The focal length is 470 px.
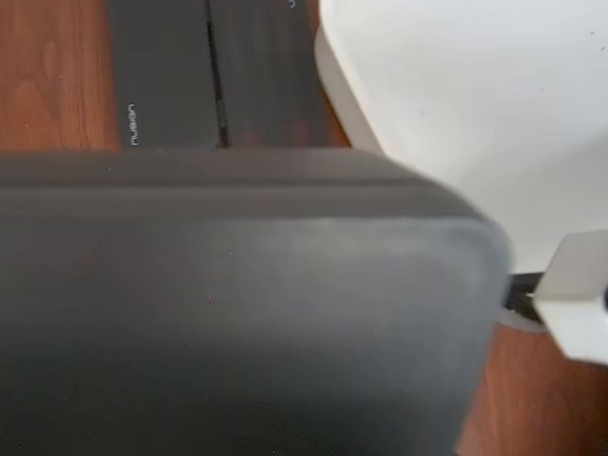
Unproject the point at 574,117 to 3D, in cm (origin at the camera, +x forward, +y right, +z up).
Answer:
(39.0, 18.3, 7.3)

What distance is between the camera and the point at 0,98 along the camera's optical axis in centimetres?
31.0

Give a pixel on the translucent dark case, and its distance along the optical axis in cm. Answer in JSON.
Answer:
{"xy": [266, 61], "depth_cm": 33.9}

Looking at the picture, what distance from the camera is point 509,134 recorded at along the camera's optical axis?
37.9 cm

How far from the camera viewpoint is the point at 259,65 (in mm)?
337

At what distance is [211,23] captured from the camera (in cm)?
33.3

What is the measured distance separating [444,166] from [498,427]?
0.571 feet

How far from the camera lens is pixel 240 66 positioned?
33.2 cm

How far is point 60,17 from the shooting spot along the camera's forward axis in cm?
32.8

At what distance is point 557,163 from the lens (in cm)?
38.3

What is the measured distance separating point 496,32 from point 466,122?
0.222 ft

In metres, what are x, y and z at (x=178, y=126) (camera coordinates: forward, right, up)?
(0.316, -0.088, 0.066)

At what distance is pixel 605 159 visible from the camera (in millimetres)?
388

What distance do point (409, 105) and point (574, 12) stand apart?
137 millimetres

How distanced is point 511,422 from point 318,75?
0.264 m
